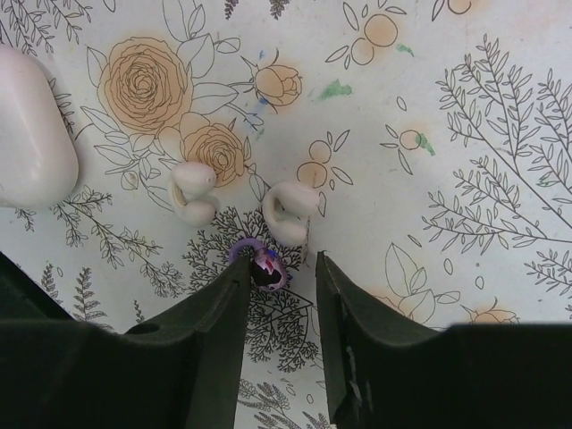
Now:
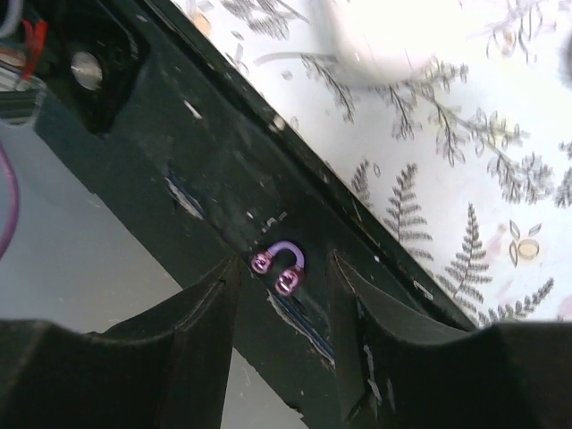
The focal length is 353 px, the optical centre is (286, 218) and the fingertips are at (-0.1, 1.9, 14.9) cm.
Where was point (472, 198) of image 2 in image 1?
[135, 295]
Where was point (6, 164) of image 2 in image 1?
out of view
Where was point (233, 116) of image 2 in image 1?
out of view
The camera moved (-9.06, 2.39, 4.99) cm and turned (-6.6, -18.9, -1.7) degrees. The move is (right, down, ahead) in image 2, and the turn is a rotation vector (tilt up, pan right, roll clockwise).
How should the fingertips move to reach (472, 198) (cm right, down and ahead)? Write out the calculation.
Same point in image 1: (135, 295)
Lens distortion: small
Without the rotation = (135, 295) rotated by (6.6, 18.9, 1.7) degrees = (260, 246)
Parallax in x = 260 − 472 = -212 px
Pixels from centre = 260 − 286 = -26 px
Depth = (focal length × move right − pixels from centre × move ahead) ÷ parallax = (353 × (-9.06) − (-26) × 4.99) ÷ (-212) = (-3198.18 − (-129.74)) ÷ (-212) = -3068.44 ÷ (-212) = 14.5 cm
Right of the camera = (x − centre x) × depth ÷ focal length = (472 − 286) × 14.5 ÷ 353 = 7.6 cm
Down from the camera = (y − centre y) × depth ÷ focal length = (198 − 218) × 14.5 ÷ 353 = -0.8 cm
Offset = (right, down, depth) − fingertips = (7.6, -0.8, 14.5) − (-0.1, 1.9, 14.9) = (7.7, -2.7, -0.4) cm
Between the fingers? no
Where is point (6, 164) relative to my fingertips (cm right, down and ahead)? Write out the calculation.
Same point in image 1: out of view, so can't triangulate
Estimated depth ≈ 27.0 cm
Right of the camera ≈ -21.8 cm
Down from the camera ≈ -4.2 cm
Offset = (right, down, depth) − fingertips = (-21.8, -4.2, 27.0) − (-0.1, 1.9, 14.9) = (-21.7, -6.1, 12.1) cm
Between the fingers? no
